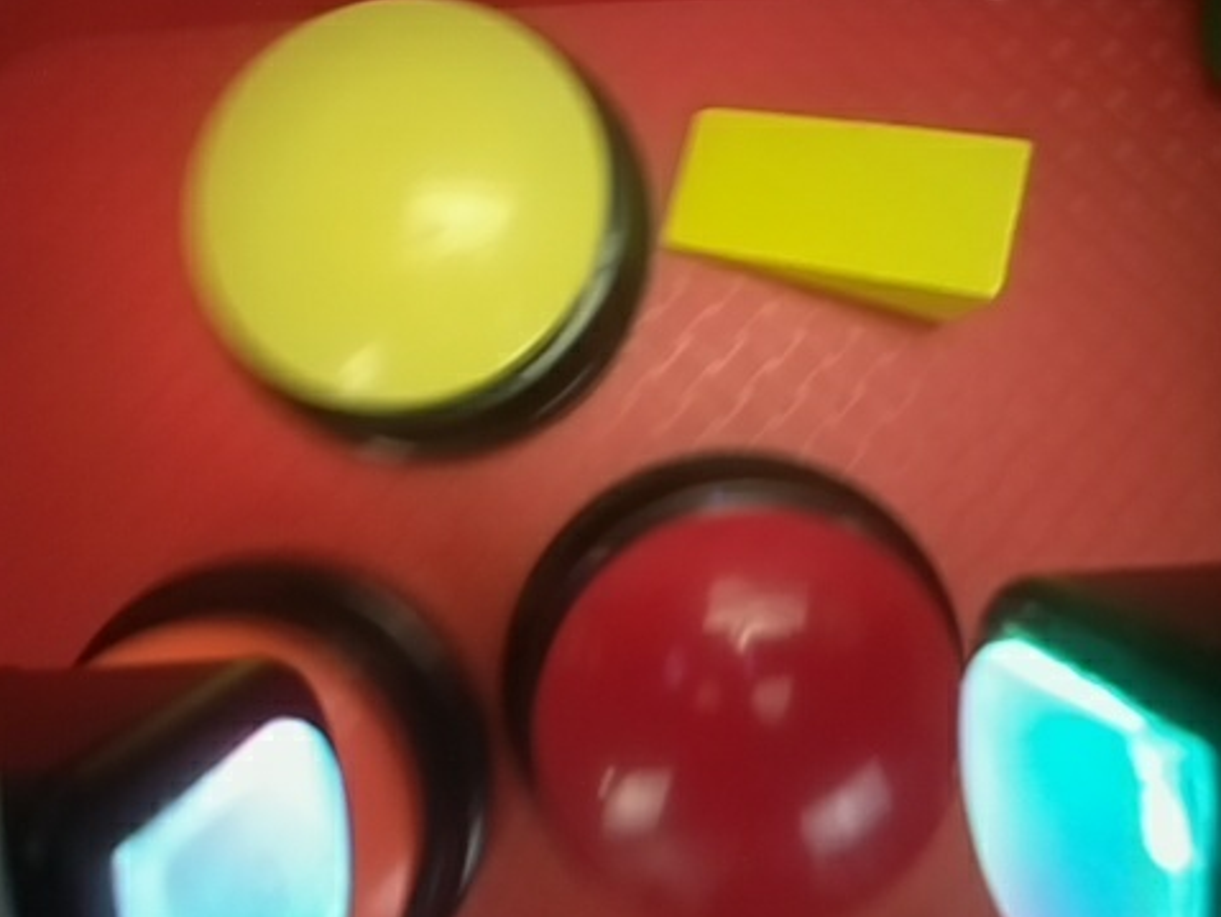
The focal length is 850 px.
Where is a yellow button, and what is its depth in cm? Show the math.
Location: (404, 164)
Edge pixels: (190, 205), (609, 205)
Span in the image = 609 - 190 = 419 px
True span: about 7.1 cm
Distance from the camera = focal length * true span / span in the image = 850 * 7.1 / 419 = 14.4 cm
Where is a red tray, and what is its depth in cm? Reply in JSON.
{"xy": [80, 450], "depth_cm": 16.8}
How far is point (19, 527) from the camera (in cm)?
16.6
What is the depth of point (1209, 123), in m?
0.177
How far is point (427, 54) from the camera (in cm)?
13.9
